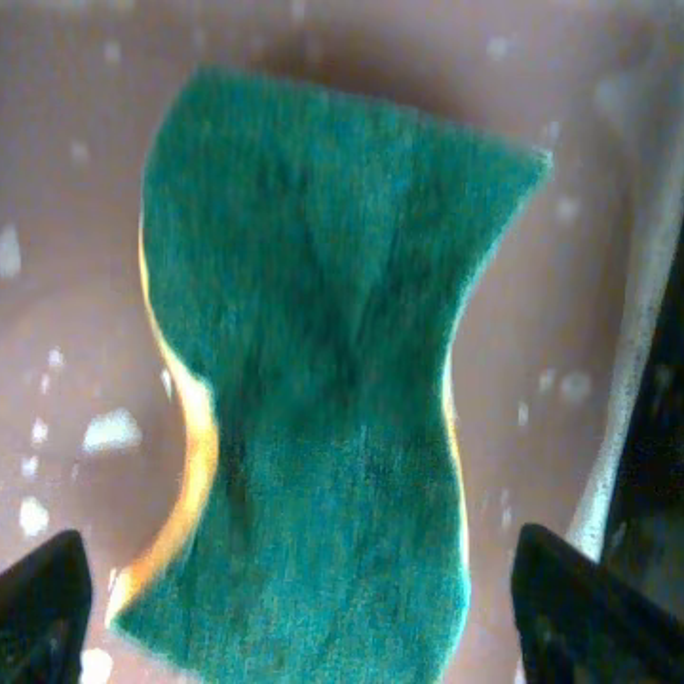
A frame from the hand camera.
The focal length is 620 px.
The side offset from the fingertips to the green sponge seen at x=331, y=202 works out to 5 millimeters right.
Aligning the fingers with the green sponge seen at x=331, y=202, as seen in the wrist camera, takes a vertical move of 47 millimeters up.
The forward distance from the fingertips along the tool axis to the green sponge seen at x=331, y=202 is 38 millimeters.
